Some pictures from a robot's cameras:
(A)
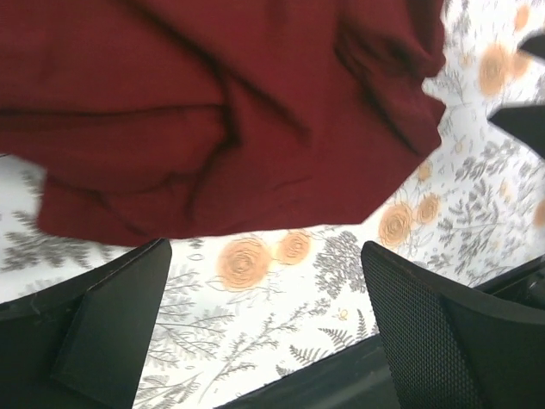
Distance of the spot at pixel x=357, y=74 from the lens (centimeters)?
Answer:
21.6
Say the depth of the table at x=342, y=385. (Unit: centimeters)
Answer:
31.8
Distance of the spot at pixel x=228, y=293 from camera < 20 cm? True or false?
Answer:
False
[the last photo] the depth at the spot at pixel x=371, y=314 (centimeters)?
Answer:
31.5
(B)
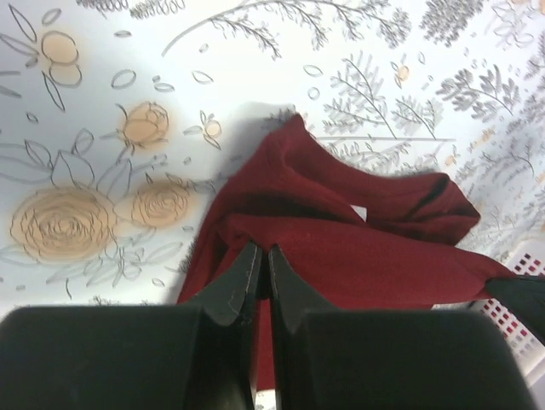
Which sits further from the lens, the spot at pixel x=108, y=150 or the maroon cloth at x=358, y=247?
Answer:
maroon cloth at x=358, y=247
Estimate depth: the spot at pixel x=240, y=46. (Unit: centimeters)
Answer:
13.7
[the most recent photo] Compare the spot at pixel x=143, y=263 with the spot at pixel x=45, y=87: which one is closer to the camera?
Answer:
spot at pixel x=45, y=87
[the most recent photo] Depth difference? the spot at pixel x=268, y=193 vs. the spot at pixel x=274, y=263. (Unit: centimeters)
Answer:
5.6
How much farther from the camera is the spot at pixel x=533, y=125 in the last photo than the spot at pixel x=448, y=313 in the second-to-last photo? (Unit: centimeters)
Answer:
21.9
